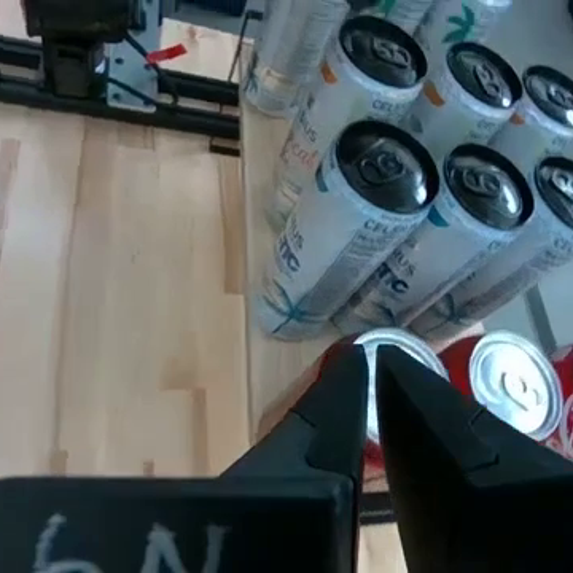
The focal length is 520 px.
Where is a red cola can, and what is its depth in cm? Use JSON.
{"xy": [502, 373], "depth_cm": 25.1}
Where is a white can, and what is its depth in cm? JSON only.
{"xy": [463, 109], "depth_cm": 30.4}
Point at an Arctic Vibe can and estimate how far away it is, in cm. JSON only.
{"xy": [481, 212], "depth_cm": 25.2}
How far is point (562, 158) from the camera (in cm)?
29.7
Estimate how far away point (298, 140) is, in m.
0.34
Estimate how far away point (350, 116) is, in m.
0.29
